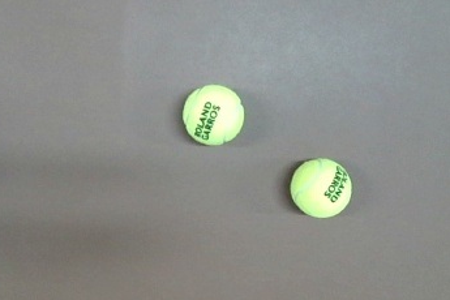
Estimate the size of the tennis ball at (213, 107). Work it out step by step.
True size ≈ 6.6 cm
Opposite edges: (213, 85), (213, 145)
Size in the image = 145 - 85 = 60 px
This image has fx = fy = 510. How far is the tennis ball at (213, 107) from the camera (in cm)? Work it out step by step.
Depth = focal length · true size / size in the image = 510 · 6.6 / 60 = 56.1 cm
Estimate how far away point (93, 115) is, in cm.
60.9
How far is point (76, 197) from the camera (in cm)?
62.3
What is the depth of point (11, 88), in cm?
60.7
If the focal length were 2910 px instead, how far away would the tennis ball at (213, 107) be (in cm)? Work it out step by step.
Depth = focal length · true size / size in the image = 2910 · 6.6 / 60 = 320.1 cm
